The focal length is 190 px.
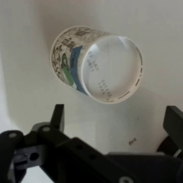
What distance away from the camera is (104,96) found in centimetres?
16.1

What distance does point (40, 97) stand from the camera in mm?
265

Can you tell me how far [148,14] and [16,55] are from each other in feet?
0.657

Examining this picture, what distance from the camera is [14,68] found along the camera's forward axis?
24.5 cm

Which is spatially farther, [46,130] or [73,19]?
[73,19]

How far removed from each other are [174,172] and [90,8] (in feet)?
0.758

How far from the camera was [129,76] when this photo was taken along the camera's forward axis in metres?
0.164

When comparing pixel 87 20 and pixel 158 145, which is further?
pixel 158 145

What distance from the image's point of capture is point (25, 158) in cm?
10.9

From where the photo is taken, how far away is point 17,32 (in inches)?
9.28

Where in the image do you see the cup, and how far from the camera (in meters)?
(111, 68), 0.157 meters

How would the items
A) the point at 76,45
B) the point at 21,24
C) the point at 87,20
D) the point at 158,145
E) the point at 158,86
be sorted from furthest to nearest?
the point at 158,145 > the point at 158,86 > the point at 87,20 > the point at 21,24 > the point at 76,45

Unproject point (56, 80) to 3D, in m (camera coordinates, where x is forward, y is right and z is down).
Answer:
(0.267, -0.051, -0.015)

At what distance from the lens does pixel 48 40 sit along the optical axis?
9.85 inches

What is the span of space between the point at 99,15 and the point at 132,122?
0.180 m

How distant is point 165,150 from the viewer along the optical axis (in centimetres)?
34.3

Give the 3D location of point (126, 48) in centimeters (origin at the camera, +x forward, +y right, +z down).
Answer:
(15.5, 2.8, -3.5)

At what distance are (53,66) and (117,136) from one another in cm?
16.5
